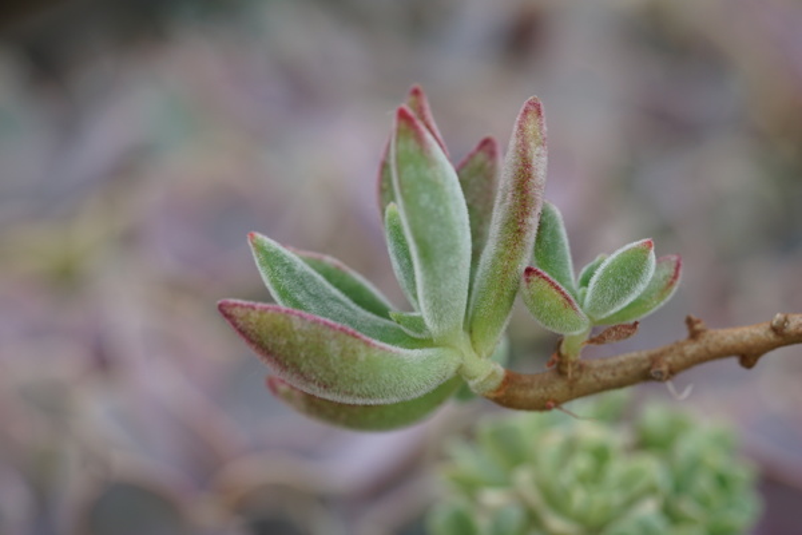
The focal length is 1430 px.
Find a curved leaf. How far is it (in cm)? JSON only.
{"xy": [508, 232], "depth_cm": 22.0}
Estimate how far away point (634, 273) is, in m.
0.220
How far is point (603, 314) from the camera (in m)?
0.226
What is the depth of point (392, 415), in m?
0.248
